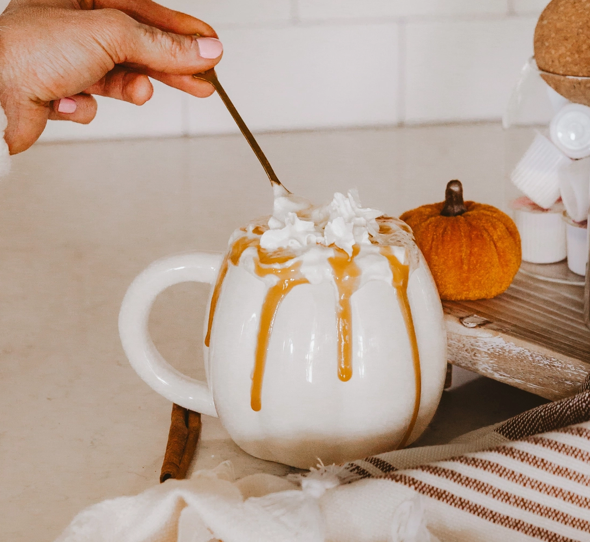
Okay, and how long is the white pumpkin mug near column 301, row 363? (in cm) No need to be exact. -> About 14 cm
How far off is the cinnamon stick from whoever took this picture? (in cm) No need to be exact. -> About 50 cm
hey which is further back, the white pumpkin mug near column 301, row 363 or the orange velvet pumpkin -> The orange velvet pumpkin
